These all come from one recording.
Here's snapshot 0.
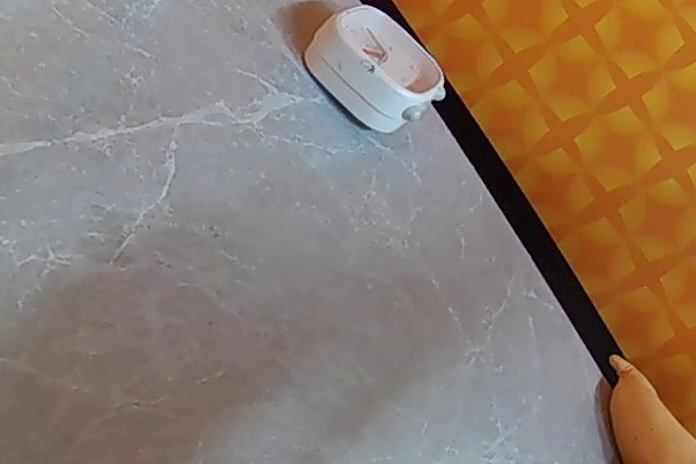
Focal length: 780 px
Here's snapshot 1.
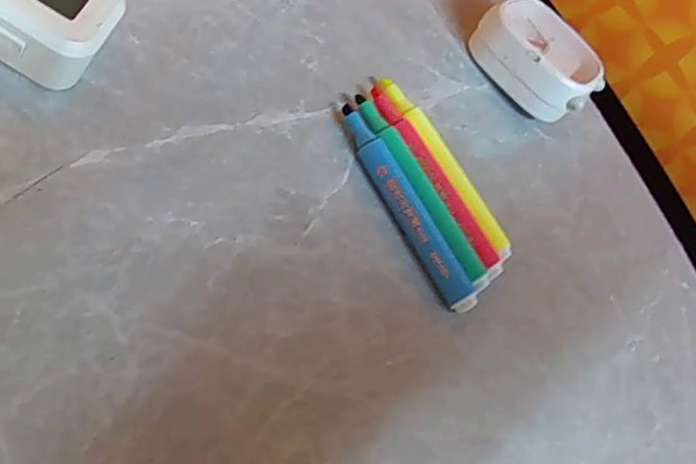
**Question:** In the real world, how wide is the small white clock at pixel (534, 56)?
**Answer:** Around 0.093m

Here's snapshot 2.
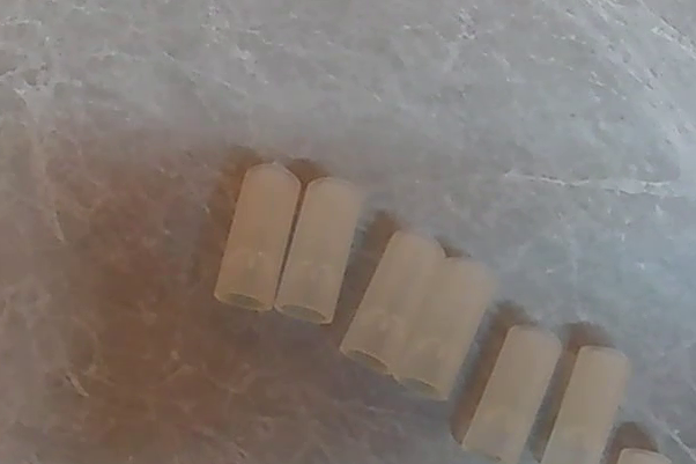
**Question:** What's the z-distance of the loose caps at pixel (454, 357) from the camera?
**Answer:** Around 0.204m

